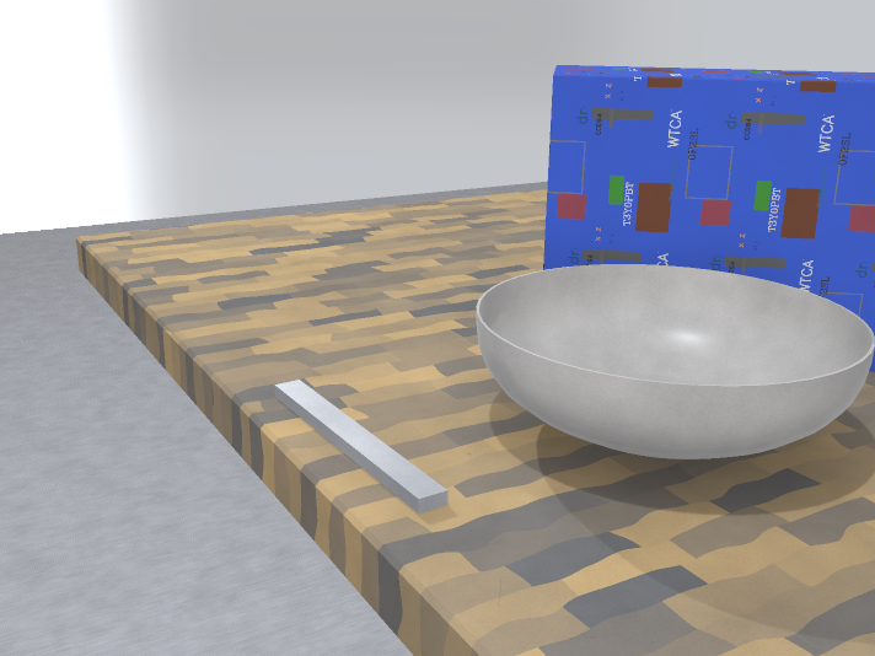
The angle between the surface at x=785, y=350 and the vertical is 42°.
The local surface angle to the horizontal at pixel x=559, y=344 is 37°.
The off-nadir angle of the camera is 71°.
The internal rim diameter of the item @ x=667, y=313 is 16.2 centimetres.
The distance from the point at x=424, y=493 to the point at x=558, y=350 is 14.1 centimetres.
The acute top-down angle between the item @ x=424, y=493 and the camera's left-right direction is 57°.
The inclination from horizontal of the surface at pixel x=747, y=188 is 90°.
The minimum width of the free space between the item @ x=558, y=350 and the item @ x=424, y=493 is 4.8 centimetres.
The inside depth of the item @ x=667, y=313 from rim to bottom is 4.6 centimetres.
